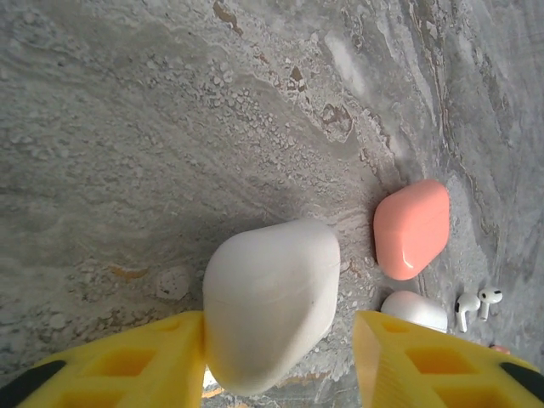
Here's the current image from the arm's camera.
Q1. What's the camera's distance to the rounded white plastic charging case at [272, 310] (meters)? Answer in a sentence.
A1. The camera is 0.09 meters from the rounded white plastic charging case at [272, 310].

Q2. So which is further, pixel [386, 149] or pixel [99, 77]? Answer in a sentence.
A2. Pixel [386, 149] is the more distant one.

Q3. Can you tell how far pixel [179, 169] is from the camera (meters)? Answer in a sentence.
A3. Pixel [179, 169] sits about 0.10 meters away.

Q4. Find the real distance, not the image one, between pixel [276, 218] and pixel [480, 105]. Answer in meters. Tell me briefly.
A4. Roughly 0.25 meters.

Q5. Find the depth of pixel [363, 154]. Answer in meters. Tell me briefly.
A5. 0.16 meters, roughly.

Q6. Judge whether pixel [510, 207] lies more than 0.47 meters away from the camera. True or false?
A6. false

